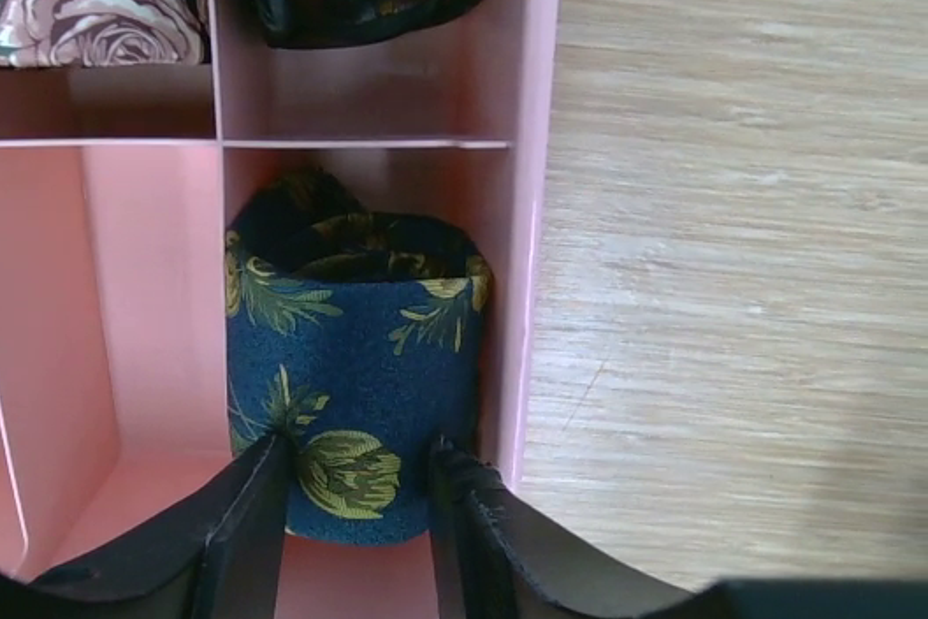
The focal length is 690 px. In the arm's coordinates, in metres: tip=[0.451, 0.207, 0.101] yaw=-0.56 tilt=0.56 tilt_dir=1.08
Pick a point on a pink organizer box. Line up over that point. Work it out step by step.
Pink organizer box: at (16, 292)
Going straight down, the gripper lands at: (355, 450)
Gap right in the image ≈ -0.093 m
Gap up in the image ≈ 0.026 m
Image right, in the arm's axes = (cos(yaw), sin(yaw)) = (cos(-0.56), sin(-0.56)) = (0.847, -0.531)
Image up, in the arm's axes = (-sin(yaw), cos(yaw)) = (0.531, 0.847)
Move = gap right × image right + gap up × image up = -0.093 × (0.847, -0.531) + 0.026 × (0.531, 0.847) = (-0.065, 0.071) m
Goal = tip + move = (0.451, 0.207) + (-0.065, 0.071) = (0.386, 0.278) m
Distance to move = √((-0.065)² + 0.071²) = 0.096 m
Lined up to begin with (within 0.02 m)? 0.096 ≥ 0.02, so no
